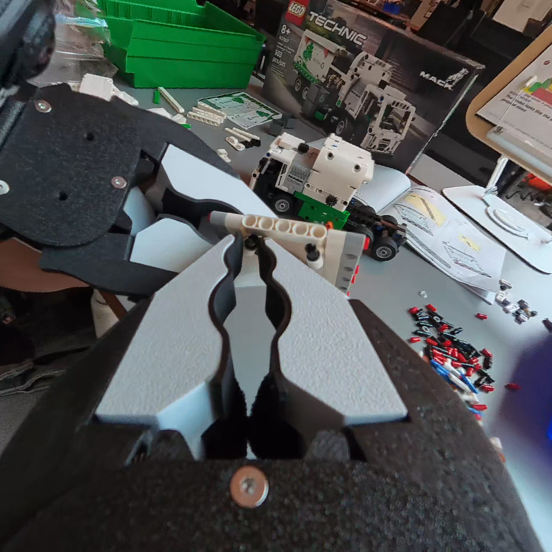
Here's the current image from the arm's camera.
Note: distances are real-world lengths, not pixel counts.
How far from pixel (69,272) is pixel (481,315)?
43.3 cm
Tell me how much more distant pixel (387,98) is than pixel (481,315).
Something like 15.0 cm.
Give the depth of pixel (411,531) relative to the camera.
Approximately 4.7 cm.
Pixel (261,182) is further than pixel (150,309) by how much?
29.2 cm, approximately.
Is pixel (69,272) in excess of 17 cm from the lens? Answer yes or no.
no
